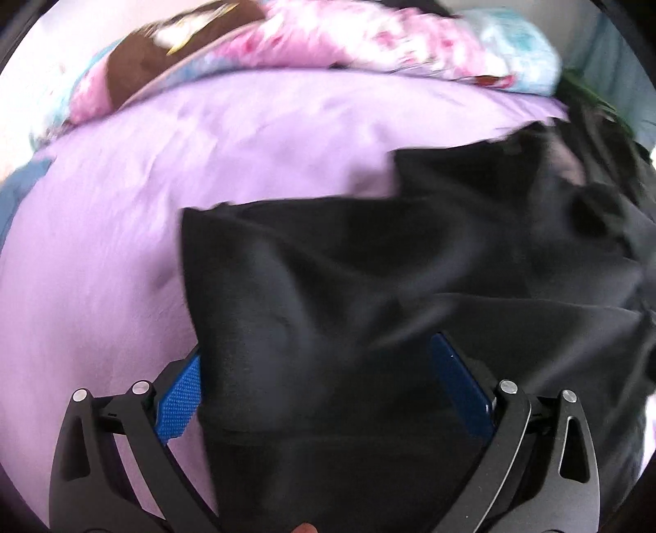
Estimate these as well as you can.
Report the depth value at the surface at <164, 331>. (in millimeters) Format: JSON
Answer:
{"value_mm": 163}
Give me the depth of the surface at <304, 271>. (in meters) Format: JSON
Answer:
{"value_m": 0.140}
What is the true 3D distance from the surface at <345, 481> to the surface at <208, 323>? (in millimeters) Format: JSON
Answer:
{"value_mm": 116}
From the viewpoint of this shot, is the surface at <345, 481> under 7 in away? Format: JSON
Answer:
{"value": true}
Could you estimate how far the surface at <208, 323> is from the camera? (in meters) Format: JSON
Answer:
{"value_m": 0.105}
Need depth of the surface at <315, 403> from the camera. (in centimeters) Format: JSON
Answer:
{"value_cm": 12.8}
